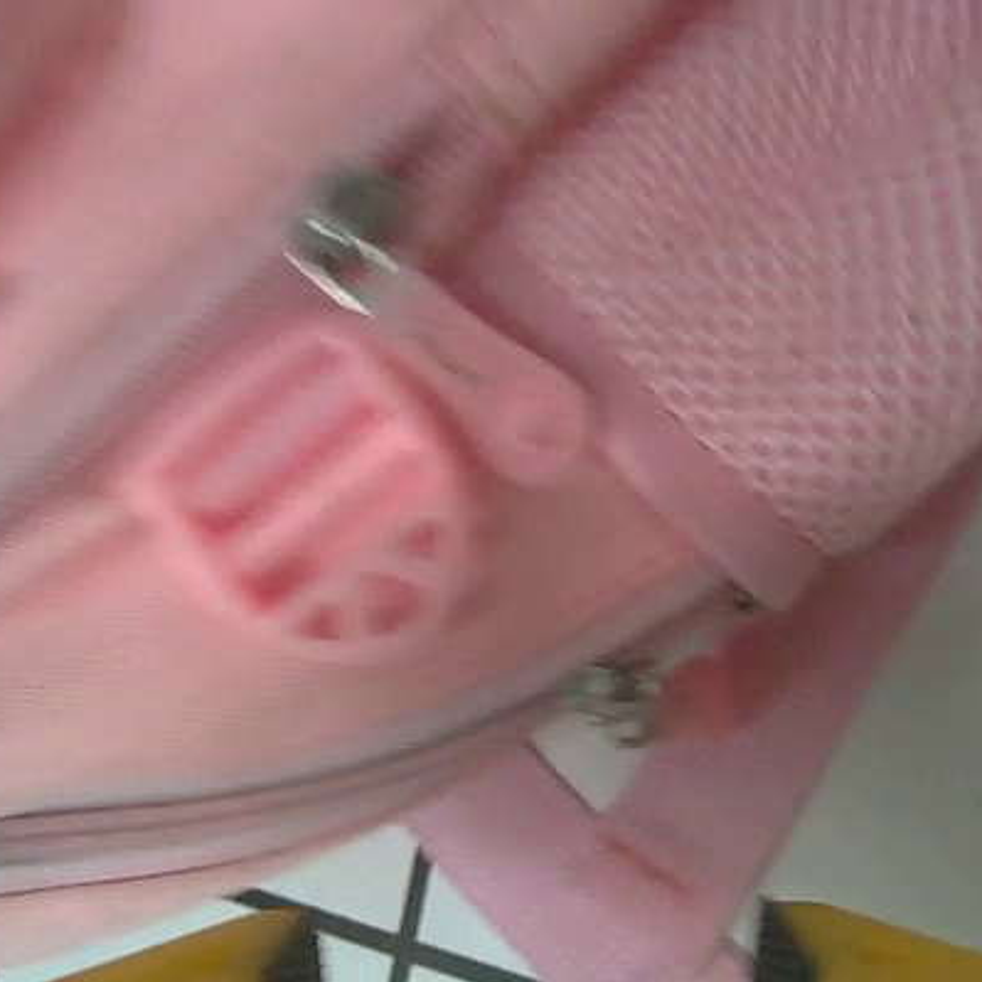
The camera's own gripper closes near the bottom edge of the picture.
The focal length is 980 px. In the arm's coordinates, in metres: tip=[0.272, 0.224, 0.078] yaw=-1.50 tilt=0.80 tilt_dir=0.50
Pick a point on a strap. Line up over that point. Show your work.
Strap: at (641, 914)
Where the gripper would land: (705, 911)
Offset right in the picture ≈ -0.010 m
Offset up in the picture ≈ 0.000 m
Picture right, in the arm's axes = (cos(yaw), sin(yaw)) = (cos(-1.50), sin(-1.50)) = (0.071, -0.997)
Picture up, in the arm's axes = (-sin(yaw), cos(yaw)) = (0.997, 0.071)
Move = offset right × picture right + offset up × picture up = -0.010 × (0.071, -0.997) + 0.000 × (0.997, 0.071) = (-0.001, 0.010) m
New position = tip + move = (0.272, 0.224) + (-0.001, 0.010) = (0.271, 0.234) m
Distance to move = √((-0.001)² + 0.010²) = 0.010 m
Lined up before the move (within 0.02 m)? 0.010 < 0.02, so yes
